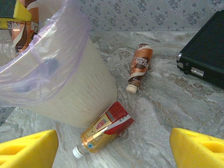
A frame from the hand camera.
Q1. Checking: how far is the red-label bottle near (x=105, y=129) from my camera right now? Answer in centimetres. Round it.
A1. 34 centimetres.

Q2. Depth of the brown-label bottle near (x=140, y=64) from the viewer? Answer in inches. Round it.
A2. 17 inches.

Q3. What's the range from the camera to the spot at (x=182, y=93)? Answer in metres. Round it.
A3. 0.38 metres.

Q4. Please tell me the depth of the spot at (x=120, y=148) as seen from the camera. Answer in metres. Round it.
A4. 0.36 metres.

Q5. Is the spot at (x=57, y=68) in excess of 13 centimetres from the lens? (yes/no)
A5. Yes.

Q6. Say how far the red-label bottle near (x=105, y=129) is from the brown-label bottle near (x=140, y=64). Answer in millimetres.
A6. 218 millimetres.

